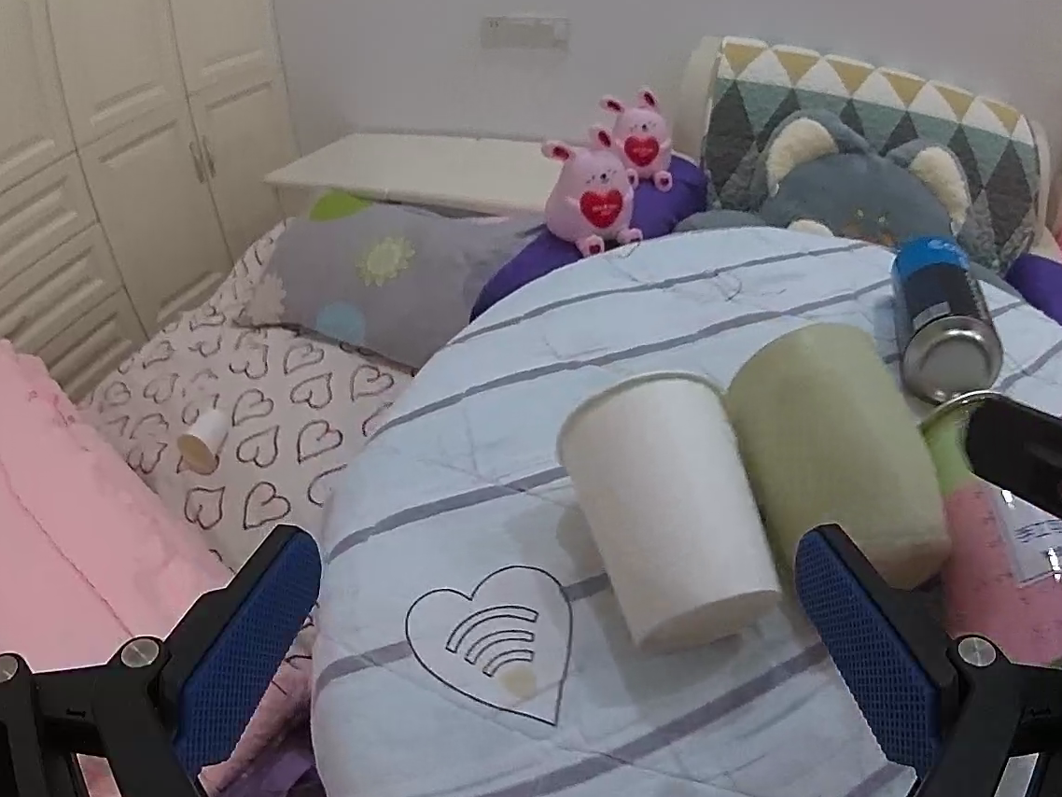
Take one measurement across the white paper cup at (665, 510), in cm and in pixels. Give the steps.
Real size ≈ 5.9 cm
Edges: (592, 535), (747, 484)
Apparent size = sqrt((747 - 592)^2 + (535 - 484)^2) = 163 px
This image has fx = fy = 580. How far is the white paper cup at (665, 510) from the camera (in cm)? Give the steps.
Distance = focal length * real size / apparent size = 580 * 5.9 / 163 = 21.0 cm
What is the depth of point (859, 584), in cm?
8.4
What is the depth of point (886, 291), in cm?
38.4
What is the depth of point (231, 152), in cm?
155.7
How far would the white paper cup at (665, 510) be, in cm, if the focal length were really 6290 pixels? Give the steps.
Distance = focal length * real size / apparent size = 6290 * 5.9 / 163 = 227.7 cm
